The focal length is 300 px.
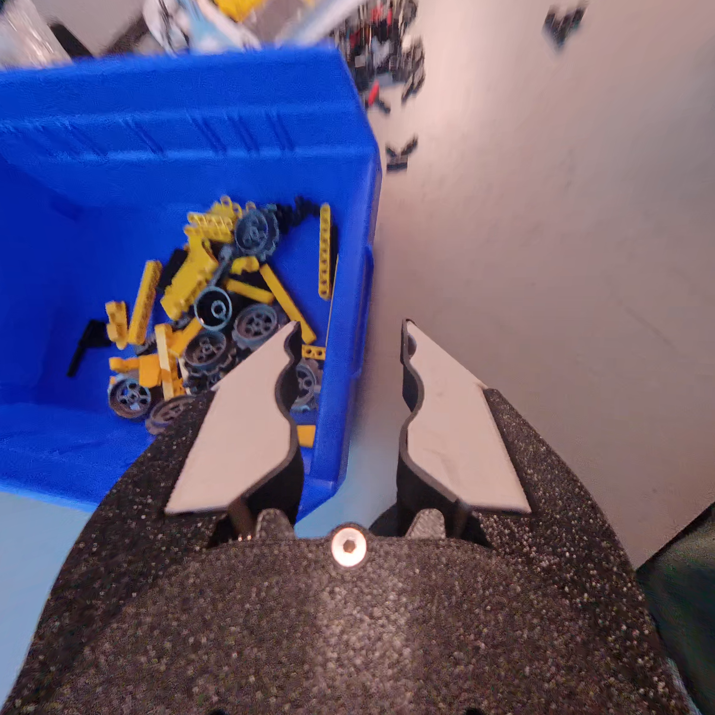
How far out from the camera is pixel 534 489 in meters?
0.066

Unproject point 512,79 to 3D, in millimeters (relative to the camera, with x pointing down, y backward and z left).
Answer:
(-208, -224, -116)

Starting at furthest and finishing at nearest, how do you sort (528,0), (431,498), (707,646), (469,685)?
(528,0)
(707,646)
(431,498)
(469,685)

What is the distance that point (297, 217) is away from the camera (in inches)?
9.03

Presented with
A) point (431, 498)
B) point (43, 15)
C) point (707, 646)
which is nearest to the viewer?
point (431, 498)

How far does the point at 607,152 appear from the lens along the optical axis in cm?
20.5

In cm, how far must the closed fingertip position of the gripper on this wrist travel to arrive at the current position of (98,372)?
23.8

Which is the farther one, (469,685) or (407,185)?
(407,185)

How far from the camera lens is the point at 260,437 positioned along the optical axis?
0.078 m

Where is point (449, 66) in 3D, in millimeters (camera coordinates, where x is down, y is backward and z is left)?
(-227, -234, -72)

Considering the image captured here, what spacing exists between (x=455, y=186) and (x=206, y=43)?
0.269m

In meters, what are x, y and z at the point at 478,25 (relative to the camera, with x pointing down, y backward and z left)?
(-0.260, -0.235, -0.095)

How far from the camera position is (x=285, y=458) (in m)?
0.072

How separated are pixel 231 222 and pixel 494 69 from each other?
23.1 cm

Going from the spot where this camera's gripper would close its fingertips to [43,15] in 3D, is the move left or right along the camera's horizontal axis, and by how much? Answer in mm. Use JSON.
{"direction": "left", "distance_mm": 336}

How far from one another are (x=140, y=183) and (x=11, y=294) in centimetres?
13.4

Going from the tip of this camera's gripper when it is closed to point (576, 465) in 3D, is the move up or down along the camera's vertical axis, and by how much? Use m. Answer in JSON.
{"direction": "down", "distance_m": 0.081}

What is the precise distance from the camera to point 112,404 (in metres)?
0.219

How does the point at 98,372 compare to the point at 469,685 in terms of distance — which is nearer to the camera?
the point at 469,685

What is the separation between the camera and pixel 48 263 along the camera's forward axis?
0.840 feet

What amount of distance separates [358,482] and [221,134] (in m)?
0.237

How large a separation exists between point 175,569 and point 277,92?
7.88 inches

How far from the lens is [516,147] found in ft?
0.712

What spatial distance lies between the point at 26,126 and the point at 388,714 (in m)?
0.332

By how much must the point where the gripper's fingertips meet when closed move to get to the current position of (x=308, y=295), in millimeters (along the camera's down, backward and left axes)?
(-33, -75, 38)

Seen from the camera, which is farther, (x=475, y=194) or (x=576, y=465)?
(x=475, y=194)

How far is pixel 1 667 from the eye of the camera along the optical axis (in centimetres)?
23.1
